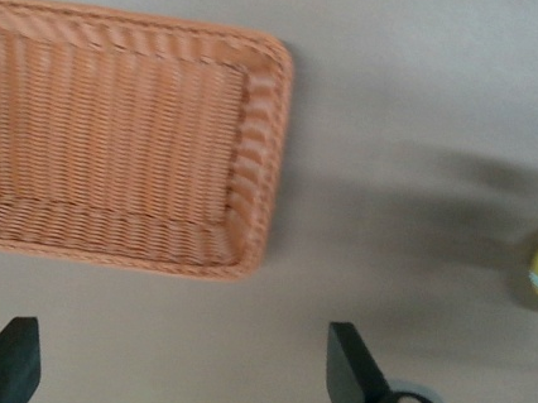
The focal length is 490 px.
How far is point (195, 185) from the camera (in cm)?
52.7
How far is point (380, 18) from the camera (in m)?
0.480
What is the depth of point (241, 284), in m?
0.564
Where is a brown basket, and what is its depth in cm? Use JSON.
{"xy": [89, 133], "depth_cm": 51.5}
